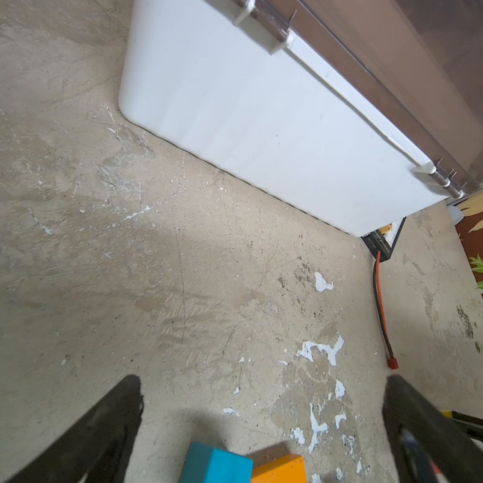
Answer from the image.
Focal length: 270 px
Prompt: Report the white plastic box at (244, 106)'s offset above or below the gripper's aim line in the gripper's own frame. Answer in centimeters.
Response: up: 8.0cm

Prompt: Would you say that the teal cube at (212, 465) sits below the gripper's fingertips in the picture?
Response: yes

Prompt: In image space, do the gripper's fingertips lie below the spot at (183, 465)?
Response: no

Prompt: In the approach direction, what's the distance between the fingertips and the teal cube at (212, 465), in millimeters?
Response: 19mm

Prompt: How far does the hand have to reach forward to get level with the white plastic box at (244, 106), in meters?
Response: 0.158m

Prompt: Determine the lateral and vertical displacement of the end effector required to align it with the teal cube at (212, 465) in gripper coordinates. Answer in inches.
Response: left: 1.0in and down: 3.2in

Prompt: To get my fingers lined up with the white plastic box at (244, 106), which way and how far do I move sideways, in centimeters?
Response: left: 1.1cm

